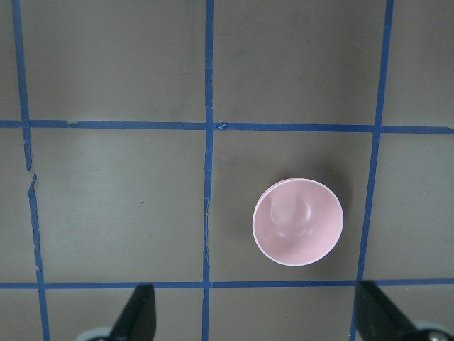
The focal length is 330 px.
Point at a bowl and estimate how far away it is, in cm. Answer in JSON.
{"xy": [299, 216], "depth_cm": 47.8}
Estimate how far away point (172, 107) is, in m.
0.439
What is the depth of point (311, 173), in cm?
46.9
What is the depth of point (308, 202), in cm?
47.1
